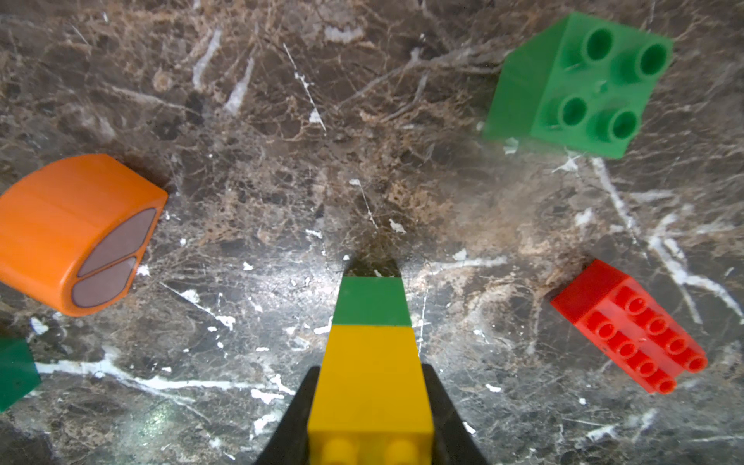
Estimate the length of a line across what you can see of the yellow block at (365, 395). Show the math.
True size: about 3.1 cm
Edge pixels: (315, 395), (427, 395)
Size in the image = 427 - 315 = 112 px
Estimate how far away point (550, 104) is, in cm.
7.8
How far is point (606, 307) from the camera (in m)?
0.124
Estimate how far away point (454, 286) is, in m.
0.139
